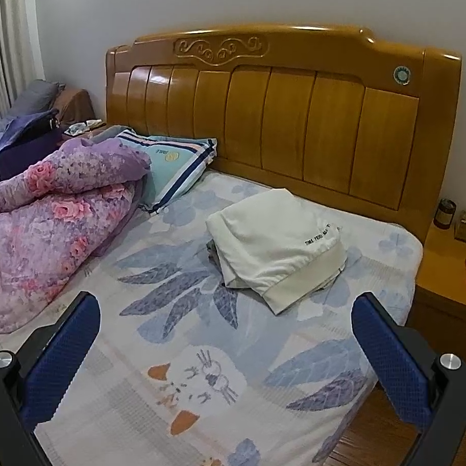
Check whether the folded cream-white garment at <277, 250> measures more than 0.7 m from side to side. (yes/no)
no

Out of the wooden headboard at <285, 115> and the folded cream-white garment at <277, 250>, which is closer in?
the folded cream-white garment

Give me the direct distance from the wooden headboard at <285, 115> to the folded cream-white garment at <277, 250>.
49.6 cm

